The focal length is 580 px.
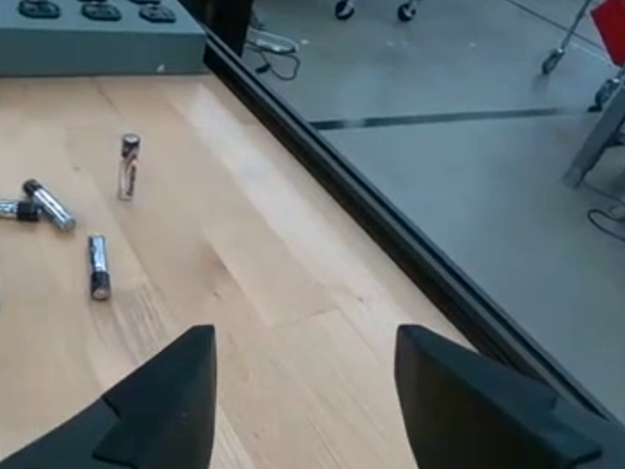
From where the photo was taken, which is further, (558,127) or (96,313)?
(558,127)

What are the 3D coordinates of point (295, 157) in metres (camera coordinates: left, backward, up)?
(0.014, -0.456, 0.060)

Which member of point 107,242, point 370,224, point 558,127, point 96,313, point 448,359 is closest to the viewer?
point 448,359

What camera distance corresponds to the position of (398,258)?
1.260 feet

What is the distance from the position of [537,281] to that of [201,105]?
1.713 m

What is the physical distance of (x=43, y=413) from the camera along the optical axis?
0.231 m

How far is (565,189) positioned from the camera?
257.1 centimetres

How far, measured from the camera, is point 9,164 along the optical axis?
34.9 centimetres

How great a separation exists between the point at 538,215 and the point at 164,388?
94.95 inches

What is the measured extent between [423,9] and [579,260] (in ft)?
8.780

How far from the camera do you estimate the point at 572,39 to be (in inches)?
176.72

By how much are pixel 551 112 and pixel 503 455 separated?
3.492 metres

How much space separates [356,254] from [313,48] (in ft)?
9.342

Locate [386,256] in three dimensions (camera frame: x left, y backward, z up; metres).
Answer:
(-0.047, -0.389, -0.015)

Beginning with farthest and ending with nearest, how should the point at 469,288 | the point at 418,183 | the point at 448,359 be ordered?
the point at 418,183 → the point at 469,288 → the point at 448,359

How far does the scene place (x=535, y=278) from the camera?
1978 mm

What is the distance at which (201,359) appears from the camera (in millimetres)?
88

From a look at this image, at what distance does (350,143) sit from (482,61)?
169.6 centimetres

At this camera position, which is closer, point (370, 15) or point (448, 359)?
point (448, 359)

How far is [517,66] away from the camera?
12.331 ft

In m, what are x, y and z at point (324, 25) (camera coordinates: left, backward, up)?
(-0.058, -3.376, 1.200)

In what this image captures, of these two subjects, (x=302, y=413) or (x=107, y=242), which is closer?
(x=302, y=413)

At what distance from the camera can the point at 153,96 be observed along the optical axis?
18.50 inches
